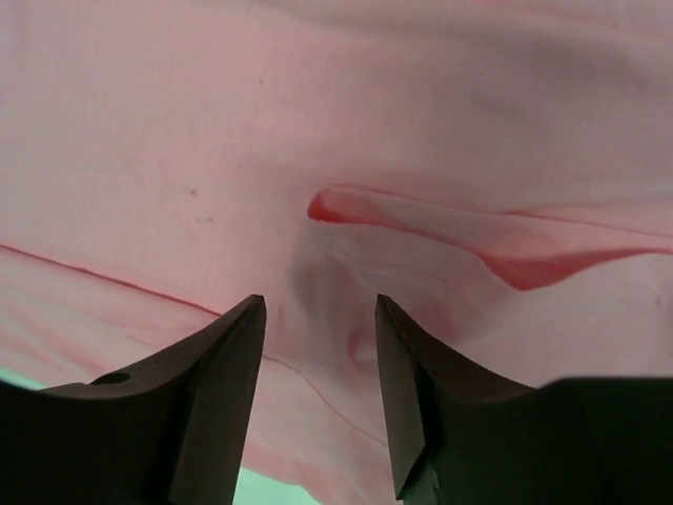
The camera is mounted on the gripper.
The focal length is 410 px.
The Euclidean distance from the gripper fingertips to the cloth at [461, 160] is 2.8 in.
